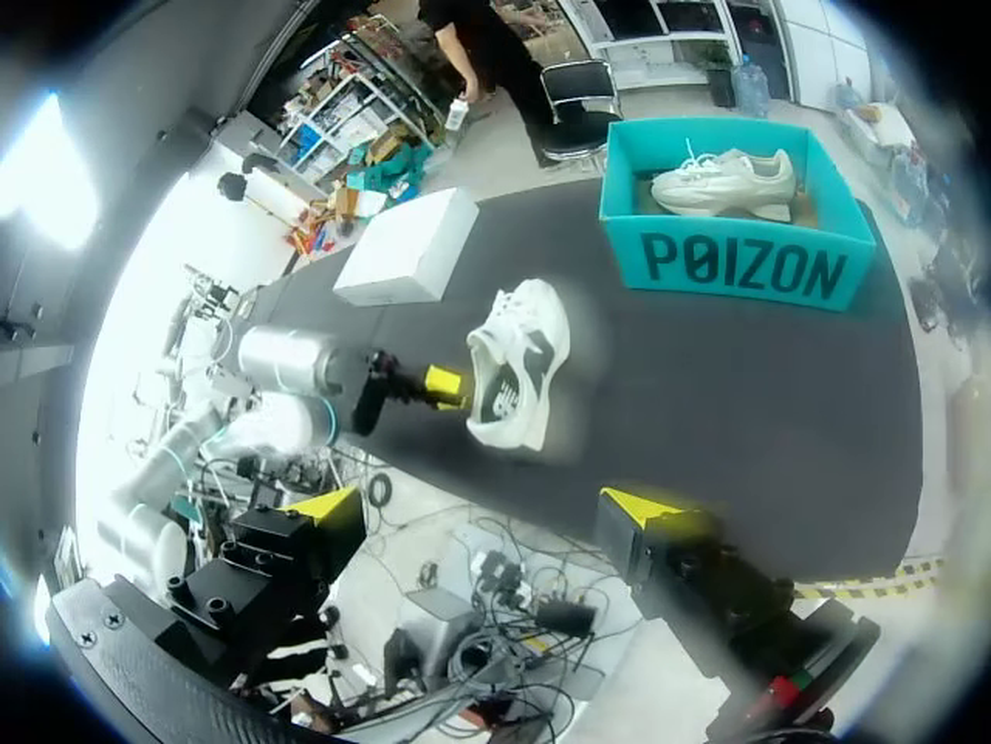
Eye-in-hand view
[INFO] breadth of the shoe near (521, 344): 13.6 centimeters
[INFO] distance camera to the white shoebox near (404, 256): 69.8 centimeters
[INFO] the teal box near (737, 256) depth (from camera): 30.9 centimeters
